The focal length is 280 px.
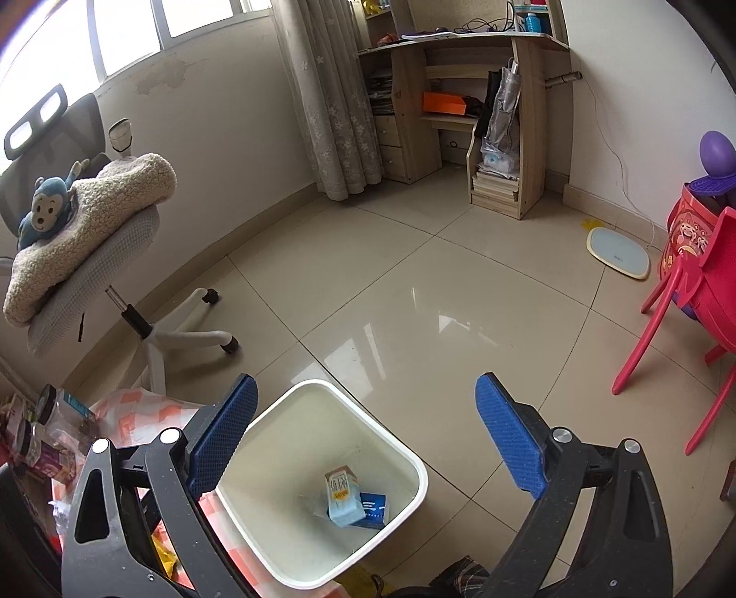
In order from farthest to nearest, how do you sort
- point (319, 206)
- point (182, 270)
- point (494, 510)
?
point (319, 206), point (182, 270), point (494, 510)

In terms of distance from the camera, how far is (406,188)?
128.9cm

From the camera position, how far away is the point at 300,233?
46.77 inches

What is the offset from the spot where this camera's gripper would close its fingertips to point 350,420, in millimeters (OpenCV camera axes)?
(-27, 137, 257)

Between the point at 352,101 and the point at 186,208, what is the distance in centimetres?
86.0

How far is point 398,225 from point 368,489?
90.1 centimetres

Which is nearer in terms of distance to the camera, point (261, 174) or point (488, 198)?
point (488, 198)

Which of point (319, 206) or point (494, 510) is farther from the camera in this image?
point (319, 206)

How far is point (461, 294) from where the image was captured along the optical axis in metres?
0.765

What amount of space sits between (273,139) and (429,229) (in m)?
0.842

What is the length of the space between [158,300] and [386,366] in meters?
1.130

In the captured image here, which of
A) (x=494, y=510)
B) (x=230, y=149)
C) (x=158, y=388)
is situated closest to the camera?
(x=494, y=510)

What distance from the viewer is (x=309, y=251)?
1071 mm

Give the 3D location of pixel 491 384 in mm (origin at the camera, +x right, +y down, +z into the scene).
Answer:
(45, 30, 93)

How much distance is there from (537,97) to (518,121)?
0.185 metres

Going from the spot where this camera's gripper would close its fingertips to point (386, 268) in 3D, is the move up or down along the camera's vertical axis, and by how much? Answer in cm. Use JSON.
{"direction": "up", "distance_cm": 14.0}

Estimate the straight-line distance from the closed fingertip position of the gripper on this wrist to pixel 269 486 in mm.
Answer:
392

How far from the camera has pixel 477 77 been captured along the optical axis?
2.854 ft

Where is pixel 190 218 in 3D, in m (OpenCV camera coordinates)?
(-0.794, -0.367, 1.054)

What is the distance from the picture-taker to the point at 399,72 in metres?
0.949

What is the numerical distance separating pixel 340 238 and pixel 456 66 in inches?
38.30

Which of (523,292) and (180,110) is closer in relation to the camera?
(523,292)

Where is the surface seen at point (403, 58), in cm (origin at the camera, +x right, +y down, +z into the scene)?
(15.6, -108.4, 91.5)

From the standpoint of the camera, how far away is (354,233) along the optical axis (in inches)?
42.97

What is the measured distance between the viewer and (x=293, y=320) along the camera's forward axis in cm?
83.3

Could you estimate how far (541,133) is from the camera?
805mm

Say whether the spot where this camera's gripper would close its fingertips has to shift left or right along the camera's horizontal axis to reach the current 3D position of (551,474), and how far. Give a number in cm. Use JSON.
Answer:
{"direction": "right", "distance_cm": 4.7}
